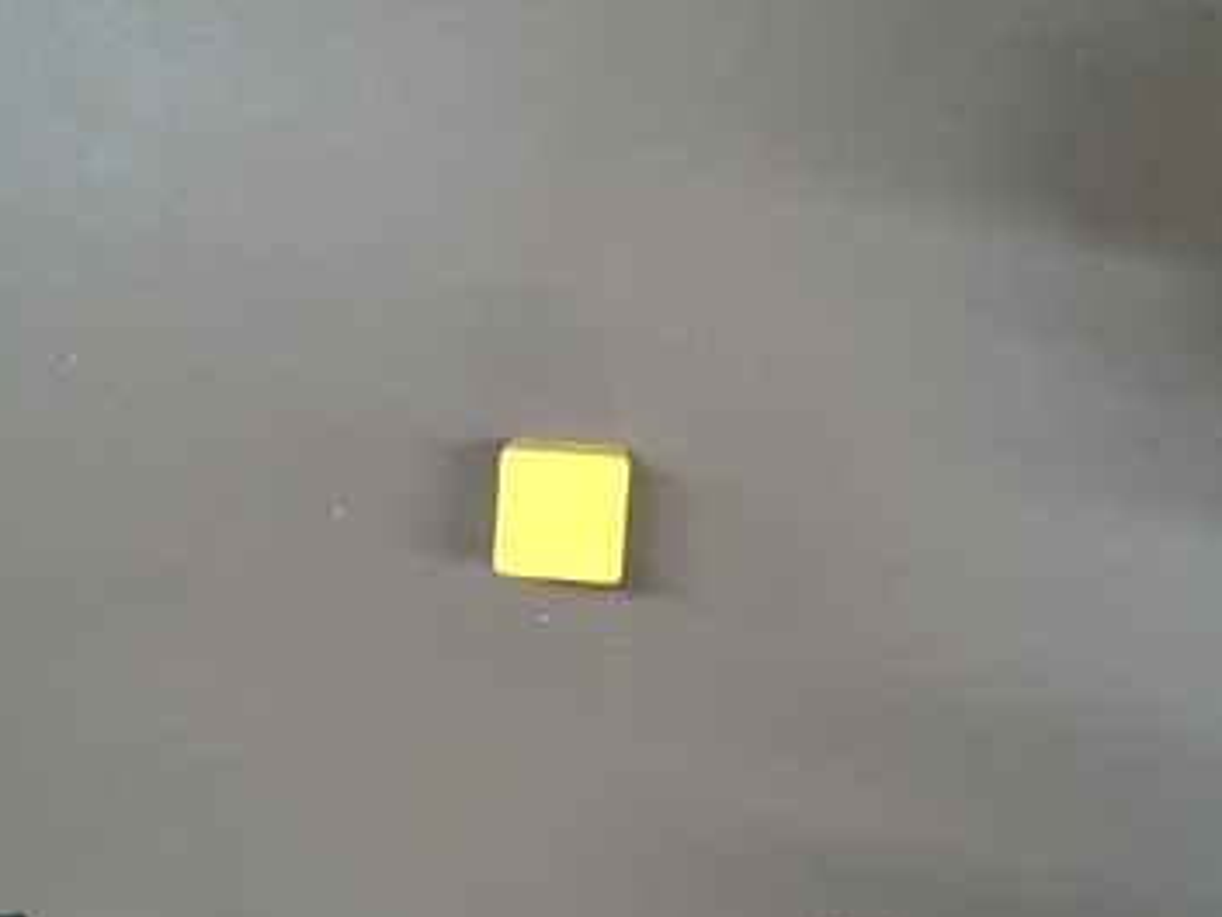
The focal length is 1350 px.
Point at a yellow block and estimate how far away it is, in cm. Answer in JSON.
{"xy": [564, 491], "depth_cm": 52.1}
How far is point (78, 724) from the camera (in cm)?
59.3
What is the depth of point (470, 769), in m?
0.584
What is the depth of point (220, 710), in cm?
58.8
